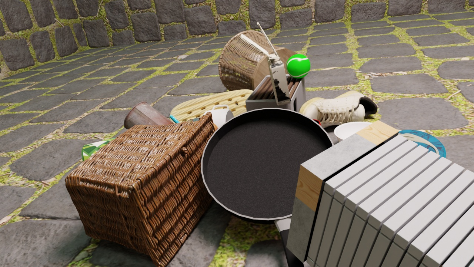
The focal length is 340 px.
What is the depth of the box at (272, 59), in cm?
77.7
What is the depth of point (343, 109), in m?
0.824
